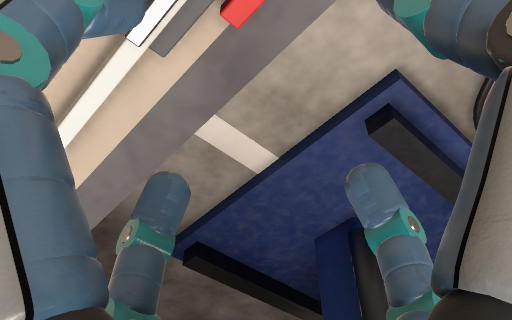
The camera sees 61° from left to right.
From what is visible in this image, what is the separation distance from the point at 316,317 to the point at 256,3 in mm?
2272

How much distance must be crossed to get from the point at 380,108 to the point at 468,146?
1.276 ft

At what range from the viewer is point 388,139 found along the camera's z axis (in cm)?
144.3

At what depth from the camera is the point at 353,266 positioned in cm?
163.7

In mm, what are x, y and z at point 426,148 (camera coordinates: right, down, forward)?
(572, -39, 1471)

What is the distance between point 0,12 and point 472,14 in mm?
71

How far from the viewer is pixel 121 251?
13.2 cm

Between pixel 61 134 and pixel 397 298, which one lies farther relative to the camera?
pixel 61 134

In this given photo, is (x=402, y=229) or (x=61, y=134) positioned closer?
(x=402, y=229)

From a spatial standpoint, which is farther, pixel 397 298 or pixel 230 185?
pixel 230 185

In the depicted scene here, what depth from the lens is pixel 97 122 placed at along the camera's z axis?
350 millimetres

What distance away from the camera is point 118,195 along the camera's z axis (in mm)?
412

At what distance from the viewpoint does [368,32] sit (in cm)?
132.8

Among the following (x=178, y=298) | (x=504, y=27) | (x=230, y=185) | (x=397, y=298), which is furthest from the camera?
(x=178, y=298)

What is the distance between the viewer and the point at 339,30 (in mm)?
1324

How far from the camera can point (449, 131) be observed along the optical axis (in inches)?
59.98

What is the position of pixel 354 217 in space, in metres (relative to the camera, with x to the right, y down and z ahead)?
(0.416, 0.243, 1.852)

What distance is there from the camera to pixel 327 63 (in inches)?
55.25

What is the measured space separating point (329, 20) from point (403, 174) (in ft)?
2.269

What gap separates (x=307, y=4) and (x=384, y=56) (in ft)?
3.894

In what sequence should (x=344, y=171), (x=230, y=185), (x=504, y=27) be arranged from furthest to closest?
(x=230, y=185)
(x=344, y=171)
(x=504, y=27)

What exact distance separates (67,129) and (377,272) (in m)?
1.435

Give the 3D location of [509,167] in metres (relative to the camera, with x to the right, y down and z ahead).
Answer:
(0.029, 0.001, 0.050)
